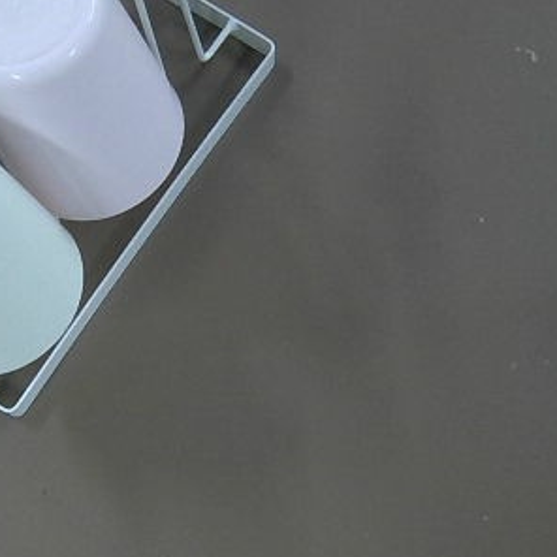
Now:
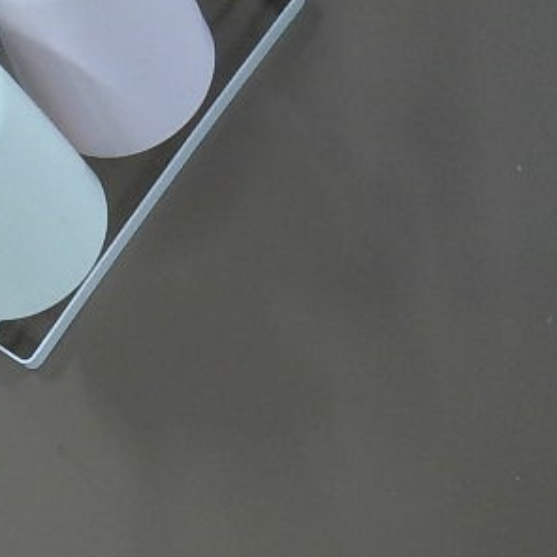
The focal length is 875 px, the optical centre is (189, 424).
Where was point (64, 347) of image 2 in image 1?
[47, 394]
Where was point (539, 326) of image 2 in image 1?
[502, 371]
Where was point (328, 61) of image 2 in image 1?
[297, 119]
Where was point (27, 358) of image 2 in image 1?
[10, 407]
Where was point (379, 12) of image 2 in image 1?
[345, 72]
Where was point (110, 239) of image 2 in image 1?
[87, 295]
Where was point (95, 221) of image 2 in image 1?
[71, 280]
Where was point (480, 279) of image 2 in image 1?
[446, 326]
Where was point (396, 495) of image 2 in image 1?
[368, 537]
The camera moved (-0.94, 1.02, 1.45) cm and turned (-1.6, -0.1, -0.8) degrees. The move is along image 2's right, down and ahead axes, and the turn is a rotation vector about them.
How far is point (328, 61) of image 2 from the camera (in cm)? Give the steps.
Same point in image 1: (297, 119)
Lens distortion: small
With the camera's turn undone = (297, 119) rotated by (1.6, 0.1, 0.8) degrees = (304, 93)
Shift in y = 93 - 61 = 32 px
Pixels from centre = 93 - 424 = -331 px
Depth = (focal length * move down - pixels from centre * move ahead) / shift = (875 * 1.02 - (-331) * 1.45) / 32 = (892.5 - (-479.95)) / 32 = 1372.45 / 32 = 42.9 cm
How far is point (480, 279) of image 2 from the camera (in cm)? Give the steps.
Same point in image 1: (446, 326)
Lens distortion: small
With the camera's turn undone = (446, 326) rotated by (1.6, 0.1, 0.8) degrees = (450, 305)
Shift in x = 450 - 480 = -30 px
Pixels from centre = 450 - 189 = 261 px
Depth = (focal length * move right - pixels from centre * move ahead) / shift = (875 * (-0.94) - 261 * 1.45) / (-30) = (-822.5 - 378.45) / (-30) = -1200.95 / (-30) = 40.0 cm
